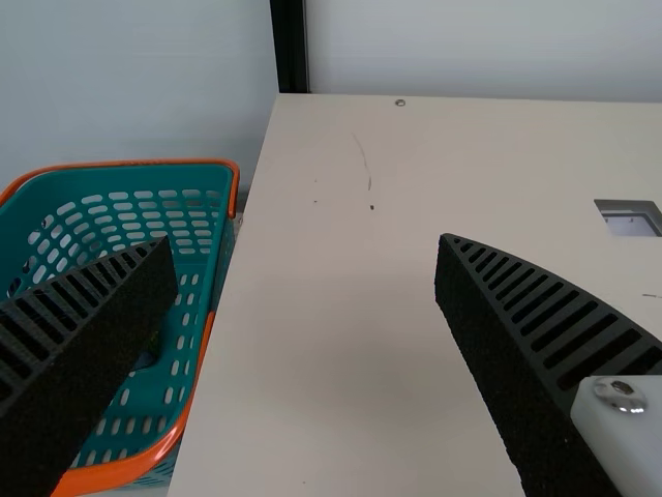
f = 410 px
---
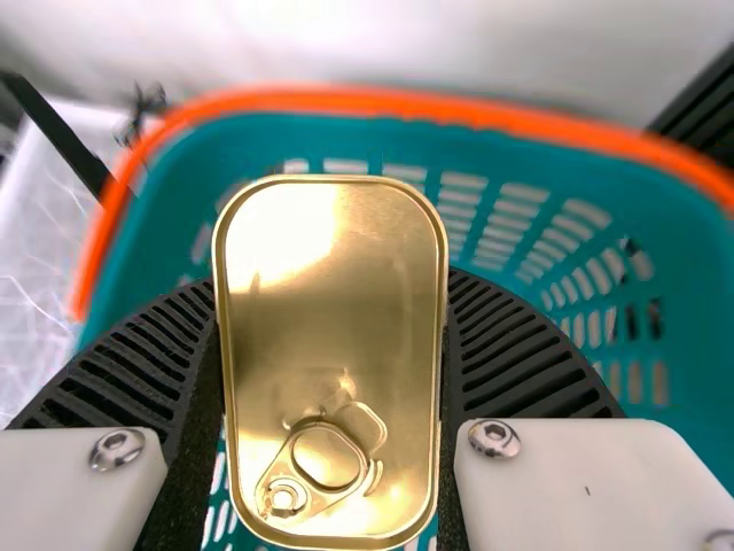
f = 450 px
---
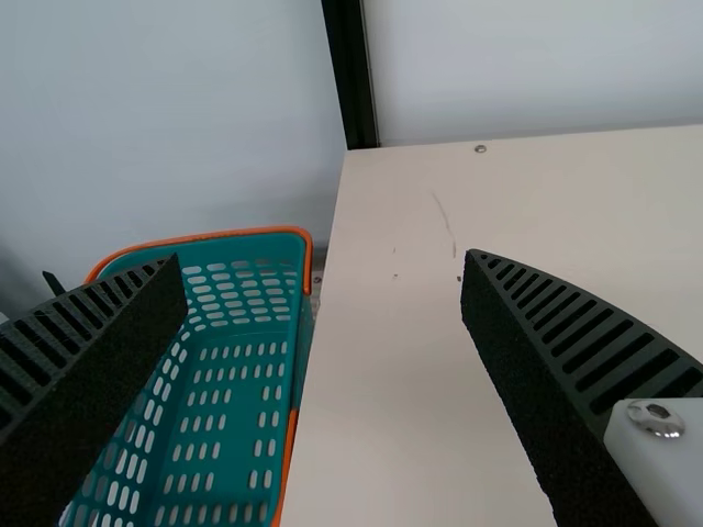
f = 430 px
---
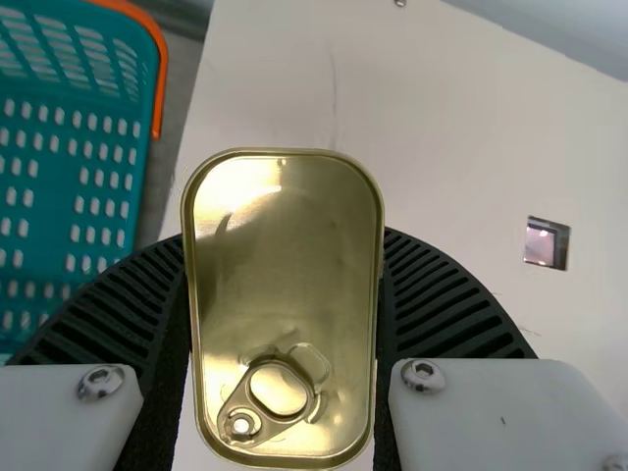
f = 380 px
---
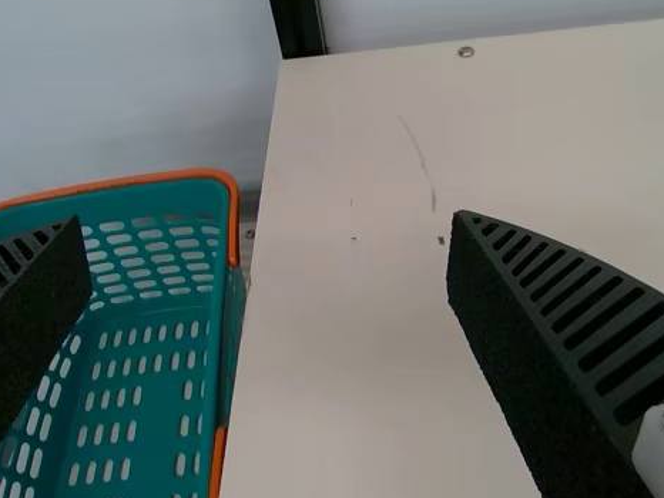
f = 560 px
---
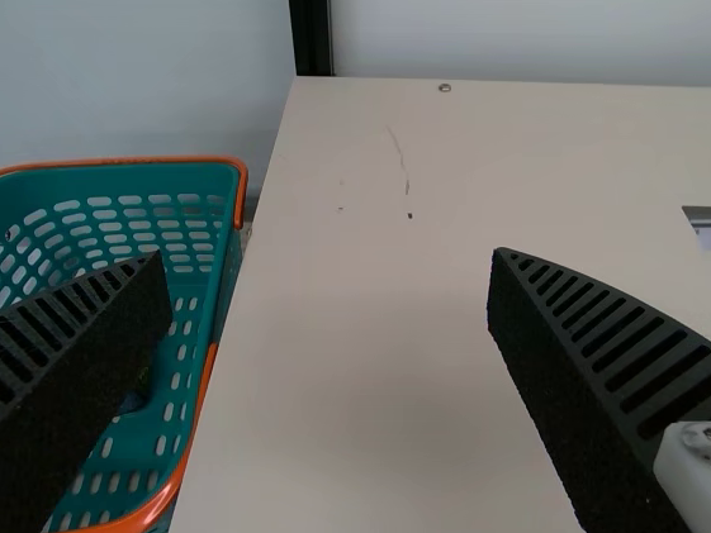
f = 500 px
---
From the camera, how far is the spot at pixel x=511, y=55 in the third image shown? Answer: around 506 mm
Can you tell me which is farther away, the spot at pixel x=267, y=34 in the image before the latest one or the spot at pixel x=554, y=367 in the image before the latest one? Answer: the spot at pixel x=267, y=34 in the image before the latest one
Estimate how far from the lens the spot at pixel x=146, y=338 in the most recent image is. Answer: around 121 mm
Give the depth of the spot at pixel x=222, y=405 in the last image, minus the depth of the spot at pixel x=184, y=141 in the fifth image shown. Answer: -363 mm
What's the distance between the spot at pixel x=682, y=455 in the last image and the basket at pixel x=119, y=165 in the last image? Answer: around 574 mm
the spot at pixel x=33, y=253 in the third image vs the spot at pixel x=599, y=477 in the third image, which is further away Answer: the spot at pixel x=33, y=253 in the third image
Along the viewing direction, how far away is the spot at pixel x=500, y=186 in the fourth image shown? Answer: around 403 mm
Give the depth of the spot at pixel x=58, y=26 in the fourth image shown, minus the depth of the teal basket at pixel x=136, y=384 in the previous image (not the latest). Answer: -221 mm
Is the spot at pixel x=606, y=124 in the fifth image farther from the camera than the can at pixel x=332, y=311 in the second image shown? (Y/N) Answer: Y
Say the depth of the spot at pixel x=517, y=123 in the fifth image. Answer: around 428 mm
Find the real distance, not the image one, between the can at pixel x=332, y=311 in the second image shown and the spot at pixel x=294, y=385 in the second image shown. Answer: around 20 mm
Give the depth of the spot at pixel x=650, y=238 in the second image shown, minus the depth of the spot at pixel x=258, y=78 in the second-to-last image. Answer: -385 mm
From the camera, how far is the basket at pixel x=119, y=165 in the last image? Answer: around 534 mm
